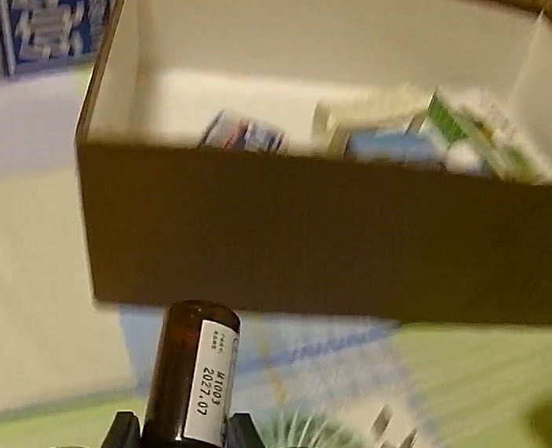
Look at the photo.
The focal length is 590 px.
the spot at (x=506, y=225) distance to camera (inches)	11
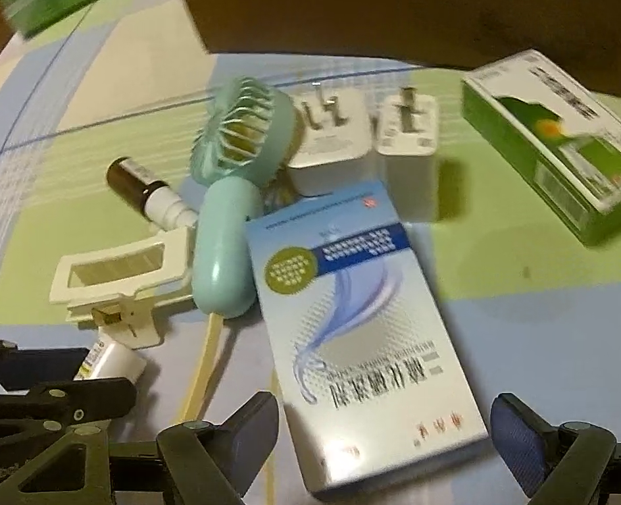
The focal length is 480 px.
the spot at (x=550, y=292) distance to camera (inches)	8
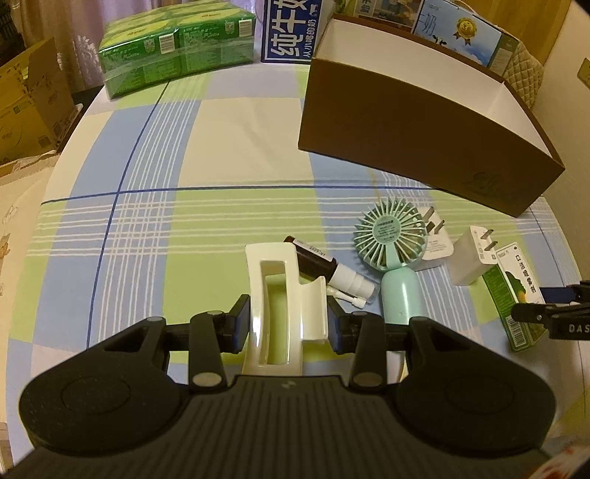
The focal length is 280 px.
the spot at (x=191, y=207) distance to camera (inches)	10
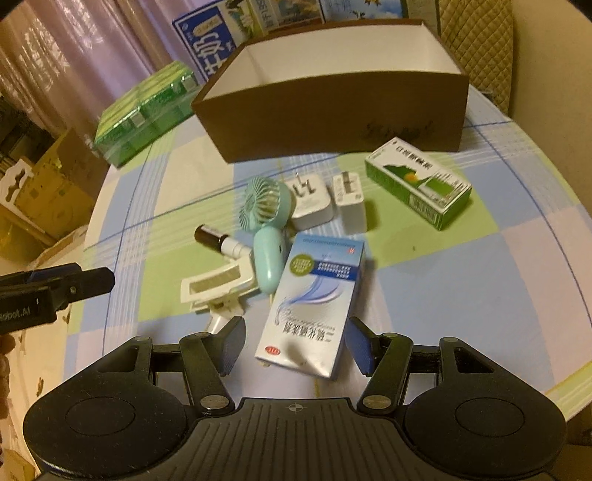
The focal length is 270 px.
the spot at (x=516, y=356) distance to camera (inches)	7
